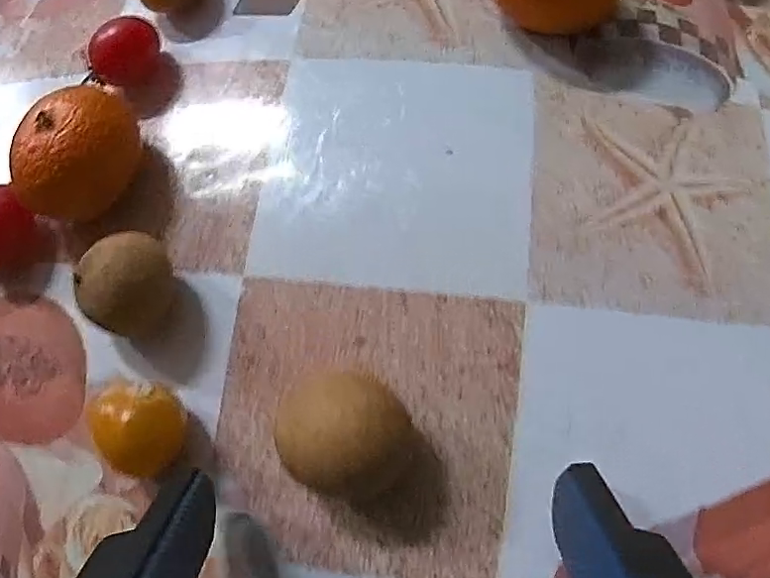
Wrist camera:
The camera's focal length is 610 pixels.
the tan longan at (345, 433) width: 2.6 centimeters
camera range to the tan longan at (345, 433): 10.9 centimeters
